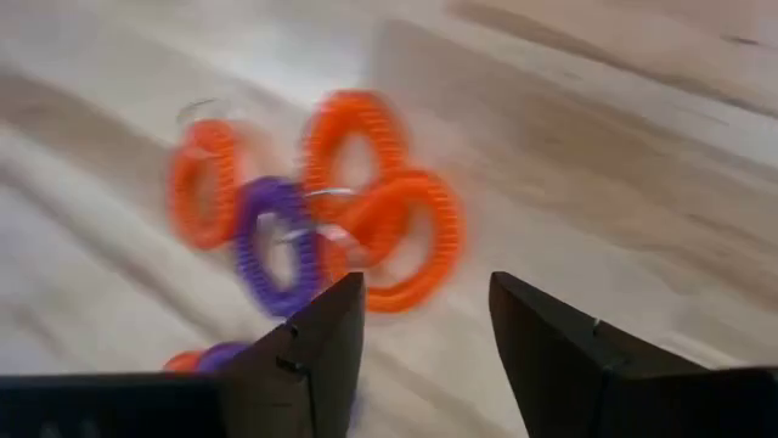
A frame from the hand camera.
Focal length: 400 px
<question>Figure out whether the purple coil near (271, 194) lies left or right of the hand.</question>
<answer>Left!</answer>
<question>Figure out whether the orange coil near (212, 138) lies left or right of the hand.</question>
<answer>Left!</answer>
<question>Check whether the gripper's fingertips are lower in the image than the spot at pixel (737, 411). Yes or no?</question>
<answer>No.</answer>
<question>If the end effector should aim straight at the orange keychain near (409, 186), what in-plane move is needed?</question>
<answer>That's 5 mm left and 20 mm up.</answer>
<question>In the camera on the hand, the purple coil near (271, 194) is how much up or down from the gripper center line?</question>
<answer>Looks like 9 mm up.</answer>
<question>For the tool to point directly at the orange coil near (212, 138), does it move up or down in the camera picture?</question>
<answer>The gripper should go up.</answer>
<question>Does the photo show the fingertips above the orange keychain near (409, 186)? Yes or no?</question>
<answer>No.</answer>
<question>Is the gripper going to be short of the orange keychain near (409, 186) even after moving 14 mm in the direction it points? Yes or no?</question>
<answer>yes</answer>
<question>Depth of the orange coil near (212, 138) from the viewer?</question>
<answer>Roughly 173 mm from the viewpoint.</answer>
